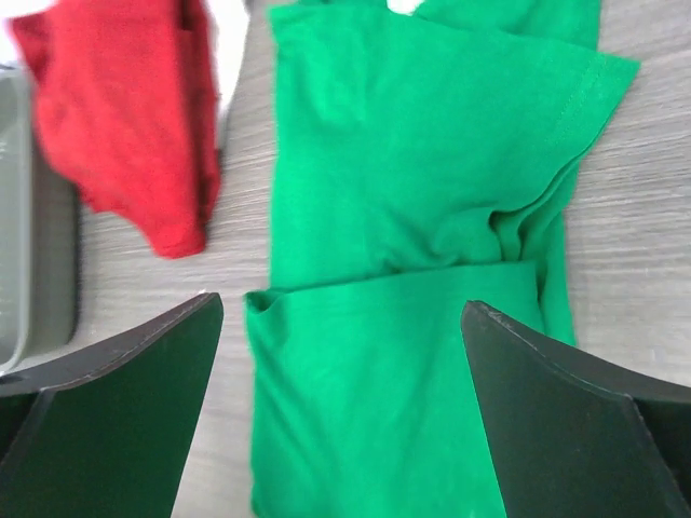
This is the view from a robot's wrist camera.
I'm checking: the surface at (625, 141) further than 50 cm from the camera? No
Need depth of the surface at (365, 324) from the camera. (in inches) The camera is 10.6 in from the surface at (365, 324).
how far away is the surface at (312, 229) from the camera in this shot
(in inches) Somewhere near 12.1 in.
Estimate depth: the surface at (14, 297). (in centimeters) Depth: 58.9 cm.
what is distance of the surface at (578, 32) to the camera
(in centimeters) That's 23.2 cm.
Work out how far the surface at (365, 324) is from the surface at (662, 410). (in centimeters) Estimated: 21.6 cm.
